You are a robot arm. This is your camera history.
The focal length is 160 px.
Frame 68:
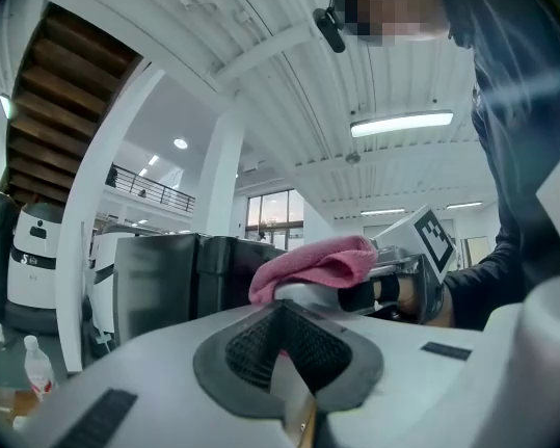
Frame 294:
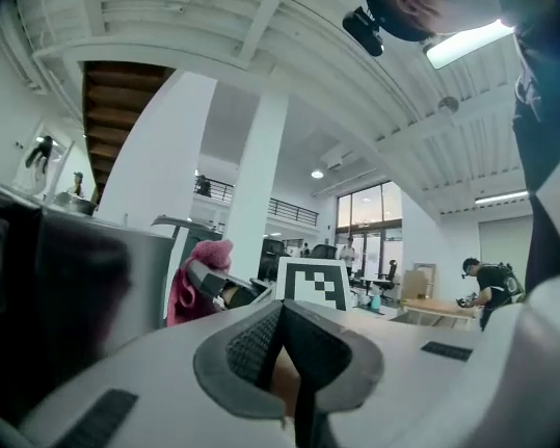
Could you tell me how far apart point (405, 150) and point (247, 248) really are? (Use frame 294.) 2.62 m.
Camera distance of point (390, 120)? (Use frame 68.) 1.26 m.
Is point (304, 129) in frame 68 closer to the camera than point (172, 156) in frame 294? Nope.
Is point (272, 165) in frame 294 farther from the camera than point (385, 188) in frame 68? Nope.
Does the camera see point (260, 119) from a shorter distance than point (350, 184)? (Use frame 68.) Yep.
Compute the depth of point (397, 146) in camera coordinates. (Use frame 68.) 2.03 m.
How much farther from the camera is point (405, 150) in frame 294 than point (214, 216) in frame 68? 0.72 m.
